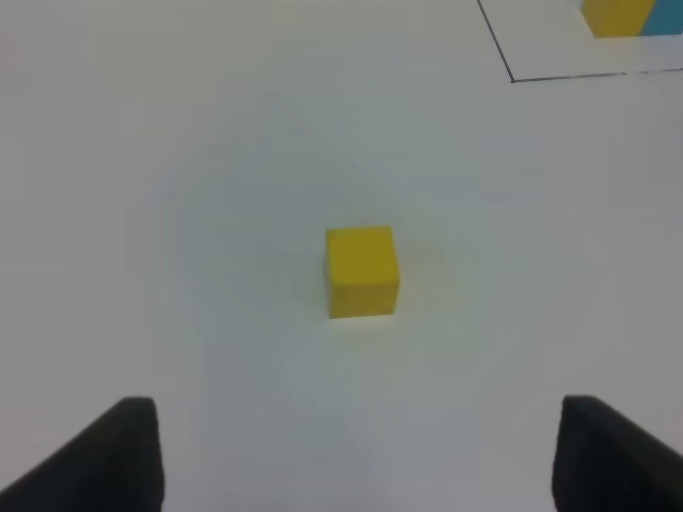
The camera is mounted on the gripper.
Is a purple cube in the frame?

nope

